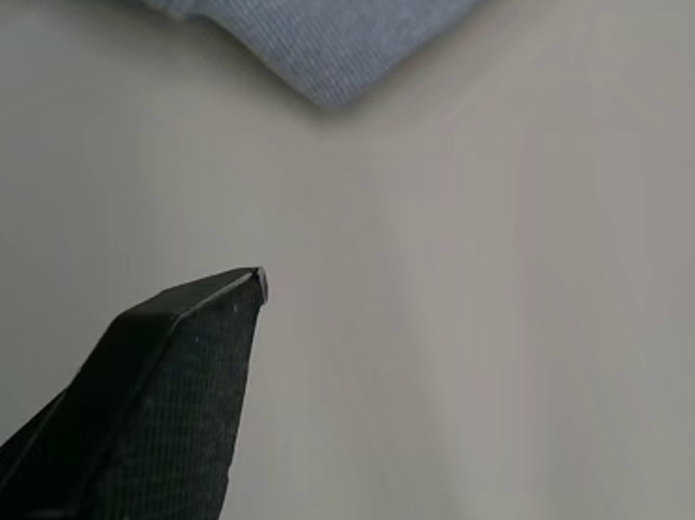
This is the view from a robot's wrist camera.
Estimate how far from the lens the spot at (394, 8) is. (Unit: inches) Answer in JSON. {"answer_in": 8.1}
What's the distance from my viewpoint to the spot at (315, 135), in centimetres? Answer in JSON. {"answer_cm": 22.3}
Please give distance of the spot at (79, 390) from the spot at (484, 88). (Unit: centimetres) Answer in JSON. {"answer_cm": 19.0}
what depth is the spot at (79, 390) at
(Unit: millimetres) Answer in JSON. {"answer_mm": 69}
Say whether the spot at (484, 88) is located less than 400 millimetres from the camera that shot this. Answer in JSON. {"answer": true}
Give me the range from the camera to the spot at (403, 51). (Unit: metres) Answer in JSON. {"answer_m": 0.204}
